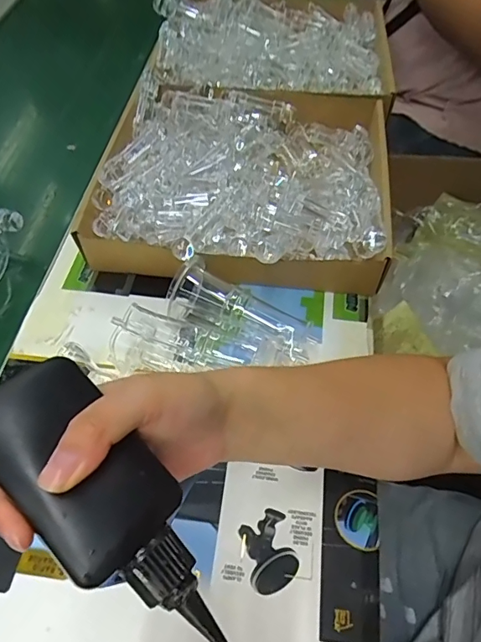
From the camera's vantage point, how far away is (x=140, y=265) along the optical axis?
0.485 meters

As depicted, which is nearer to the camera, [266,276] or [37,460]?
[37,460]

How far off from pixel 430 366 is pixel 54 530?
0.293 metres

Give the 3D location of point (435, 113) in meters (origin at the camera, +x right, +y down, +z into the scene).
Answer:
(0.346, -0.369, 0.847)

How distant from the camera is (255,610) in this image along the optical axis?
0.326 m

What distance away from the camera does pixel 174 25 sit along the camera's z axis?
68.3 centimetres

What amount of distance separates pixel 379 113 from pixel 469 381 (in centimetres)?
37.8

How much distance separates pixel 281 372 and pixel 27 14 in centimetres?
116.3

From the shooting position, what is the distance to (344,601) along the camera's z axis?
329 millimetres

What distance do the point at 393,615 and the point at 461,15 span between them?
834 millimetres

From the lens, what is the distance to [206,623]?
0.194 metres

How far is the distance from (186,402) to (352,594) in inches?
8.14

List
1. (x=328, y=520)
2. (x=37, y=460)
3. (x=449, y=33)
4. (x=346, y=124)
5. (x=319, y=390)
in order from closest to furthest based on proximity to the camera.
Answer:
(x=37, y=460) → (x=319, y=390) → (x=328, y=520) → (x=346, y=124) → (x=449, y=33)

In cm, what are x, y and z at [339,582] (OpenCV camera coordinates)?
(7.0, 18.4, 33.6)

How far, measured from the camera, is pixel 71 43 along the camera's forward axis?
1116 millimetres

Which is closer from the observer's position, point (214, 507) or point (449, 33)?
point (214, 507)

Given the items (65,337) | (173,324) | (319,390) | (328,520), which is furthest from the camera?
(65,337)

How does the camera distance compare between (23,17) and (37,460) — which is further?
(23,17)

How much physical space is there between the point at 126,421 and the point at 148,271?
1.000 feet

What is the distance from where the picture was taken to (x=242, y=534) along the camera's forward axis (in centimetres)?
35.5

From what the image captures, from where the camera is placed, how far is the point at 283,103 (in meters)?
0.598

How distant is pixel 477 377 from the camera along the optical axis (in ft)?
1.103

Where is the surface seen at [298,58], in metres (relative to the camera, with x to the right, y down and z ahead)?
(0.081, -0.366, 0.663)
